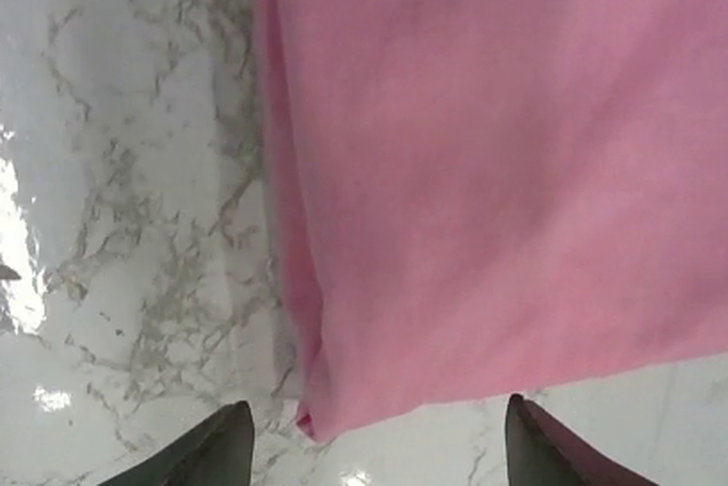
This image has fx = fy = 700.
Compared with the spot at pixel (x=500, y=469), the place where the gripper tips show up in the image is higher.
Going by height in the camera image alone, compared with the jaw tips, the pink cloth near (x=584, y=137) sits higher.
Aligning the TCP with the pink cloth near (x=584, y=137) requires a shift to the right.
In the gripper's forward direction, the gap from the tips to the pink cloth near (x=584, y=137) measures 86 mm.
